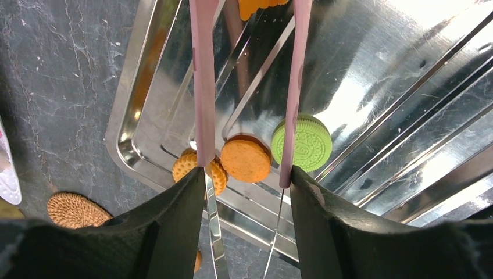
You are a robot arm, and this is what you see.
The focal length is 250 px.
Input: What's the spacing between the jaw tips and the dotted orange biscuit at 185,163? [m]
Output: approximately 0.081 meters
